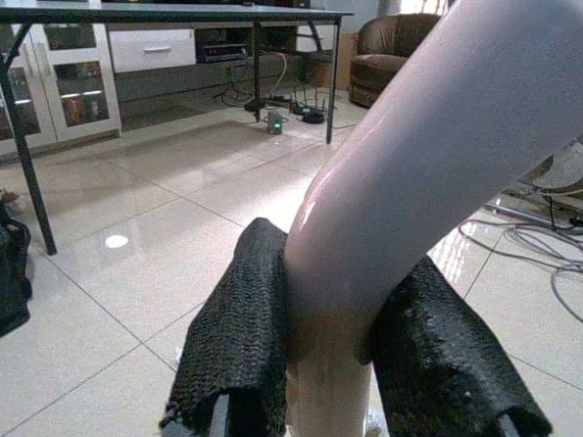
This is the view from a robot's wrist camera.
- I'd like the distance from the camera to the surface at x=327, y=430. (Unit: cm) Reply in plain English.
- From where the picture was taken, the surface at x=327, y=430 is about 9.4 centimeters away.
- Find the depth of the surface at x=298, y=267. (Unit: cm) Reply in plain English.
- The surface at x=298, y=267 appears at a camera distance of 7.0 centimeters.
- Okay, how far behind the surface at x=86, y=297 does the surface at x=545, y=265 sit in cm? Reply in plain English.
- Behind the surface at x=86, y=297, at a greater camera distance, sits the surface at x=545, y=265, by 20.2 centimeters.
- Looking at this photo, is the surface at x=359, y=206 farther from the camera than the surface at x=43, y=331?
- no
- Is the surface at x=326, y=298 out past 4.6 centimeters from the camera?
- yes
